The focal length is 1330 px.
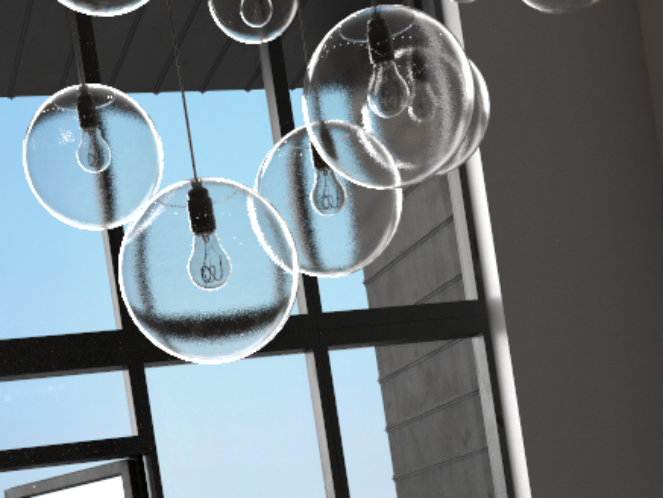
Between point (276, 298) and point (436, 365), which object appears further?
point (436, 365)

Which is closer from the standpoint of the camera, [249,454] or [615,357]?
[249,454]

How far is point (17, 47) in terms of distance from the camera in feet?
20.2

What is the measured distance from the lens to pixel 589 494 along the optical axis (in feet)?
20.3

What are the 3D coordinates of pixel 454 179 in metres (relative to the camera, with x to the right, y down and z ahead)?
(0.58, -0.31, 6.64)

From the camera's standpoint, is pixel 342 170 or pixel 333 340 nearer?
pixel 342 170

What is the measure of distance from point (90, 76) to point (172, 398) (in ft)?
4.68

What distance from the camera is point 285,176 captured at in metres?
2.12

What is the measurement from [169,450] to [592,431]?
1.99 meters

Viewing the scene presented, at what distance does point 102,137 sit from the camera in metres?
2.29

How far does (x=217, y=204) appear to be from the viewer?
5.66 ft

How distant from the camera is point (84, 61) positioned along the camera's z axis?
613 cm

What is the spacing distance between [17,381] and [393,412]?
68.5 inches

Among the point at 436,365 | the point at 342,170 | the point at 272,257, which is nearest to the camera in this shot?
the point at 272,257

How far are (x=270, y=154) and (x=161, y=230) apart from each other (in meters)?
0.49

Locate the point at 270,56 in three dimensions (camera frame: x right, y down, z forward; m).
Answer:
(-0.28, -0.84, 6.44)

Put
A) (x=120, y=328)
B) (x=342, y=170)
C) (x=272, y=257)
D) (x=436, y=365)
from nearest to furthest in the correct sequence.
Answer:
1. (x=272, y=257)
2. (x=342, y=170)
3. (x=120, y=328)
4. (x=436, y=365)

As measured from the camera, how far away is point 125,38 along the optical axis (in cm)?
634

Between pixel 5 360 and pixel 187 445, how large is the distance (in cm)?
87

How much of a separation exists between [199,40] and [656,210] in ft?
7.56

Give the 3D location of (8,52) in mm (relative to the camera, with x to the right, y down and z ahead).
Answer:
(-1408, -826, 6146)

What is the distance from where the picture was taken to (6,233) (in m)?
5.91

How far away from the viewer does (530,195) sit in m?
6.49
